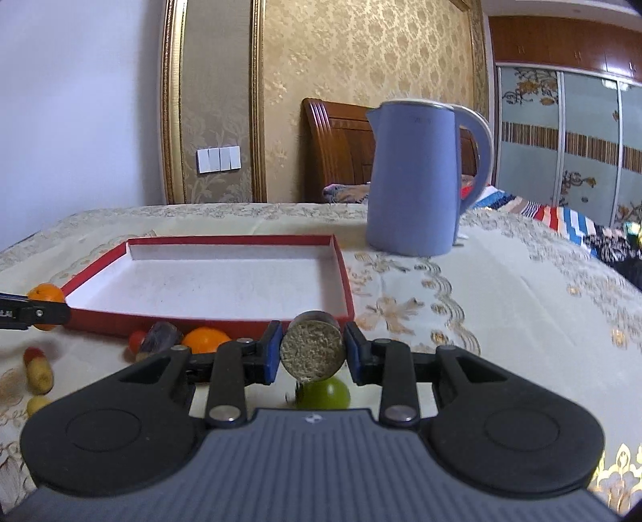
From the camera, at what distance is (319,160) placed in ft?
4.149

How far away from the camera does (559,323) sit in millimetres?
245

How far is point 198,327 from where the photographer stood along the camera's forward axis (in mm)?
223

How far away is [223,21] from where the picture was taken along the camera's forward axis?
865mm

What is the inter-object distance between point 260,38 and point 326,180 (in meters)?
0.685

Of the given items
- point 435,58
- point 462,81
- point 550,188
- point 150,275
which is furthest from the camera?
point 550,188

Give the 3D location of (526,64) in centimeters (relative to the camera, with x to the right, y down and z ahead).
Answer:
(236.4, -212.6, 215.9)

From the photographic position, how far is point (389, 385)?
0.068 metres

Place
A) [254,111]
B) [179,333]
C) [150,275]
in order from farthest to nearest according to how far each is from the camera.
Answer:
[254,111], [150,275], [179,333]

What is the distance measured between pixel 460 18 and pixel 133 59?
269.0 centimetres

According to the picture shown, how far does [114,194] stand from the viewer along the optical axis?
92.1 centimetres

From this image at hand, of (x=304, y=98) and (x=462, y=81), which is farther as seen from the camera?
(x=462, y=81)

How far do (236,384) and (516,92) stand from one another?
3858 mm

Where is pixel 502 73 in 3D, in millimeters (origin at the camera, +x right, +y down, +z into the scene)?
(2231, -2144, 2500)

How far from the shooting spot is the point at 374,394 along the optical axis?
7.58 inches

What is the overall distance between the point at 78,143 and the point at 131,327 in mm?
981

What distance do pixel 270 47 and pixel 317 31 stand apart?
0.294 meters

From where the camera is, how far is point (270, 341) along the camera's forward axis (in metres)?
0.107

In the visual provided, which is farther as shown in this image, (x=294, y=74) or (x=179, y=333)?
(x=294, y=74)

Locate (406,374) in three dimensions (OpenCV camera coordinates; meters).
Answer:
(0.025, 0.032, 0.073)

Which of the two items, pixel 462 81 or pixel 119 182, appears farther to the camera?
pixel 462 81

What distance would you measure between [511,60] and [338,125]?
9.336 feet

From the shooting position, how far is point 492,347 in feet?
0.756
